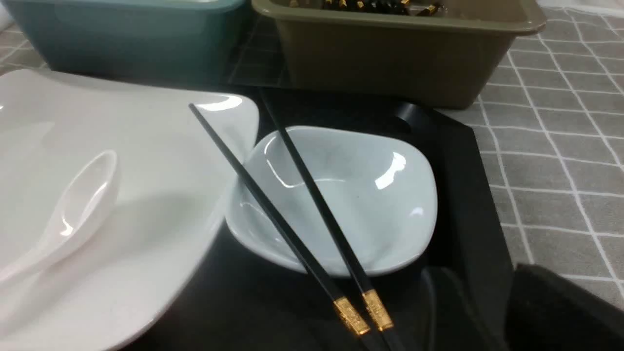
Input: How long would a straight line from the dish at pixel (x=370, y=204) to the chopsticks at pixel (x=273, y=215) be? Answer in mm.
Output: 68 millimeters.
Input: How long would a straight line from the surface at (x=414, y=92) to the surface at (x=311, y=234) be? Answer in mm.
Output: 176 millimeters.
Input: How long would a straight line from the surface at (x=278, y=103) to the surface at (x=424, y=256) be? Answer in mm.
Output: 193 millimeters.
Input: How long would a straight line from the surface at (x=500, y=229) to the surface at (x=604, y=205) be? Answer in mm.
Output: 109 millimeters.
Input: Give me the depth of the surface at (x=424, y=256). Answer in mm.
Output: 278 millimeters.
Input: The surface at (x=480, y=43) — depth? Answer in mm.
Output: 335 millimeters.
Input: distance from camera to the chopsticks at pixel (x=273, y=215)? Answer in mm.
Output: 271 millimeters.
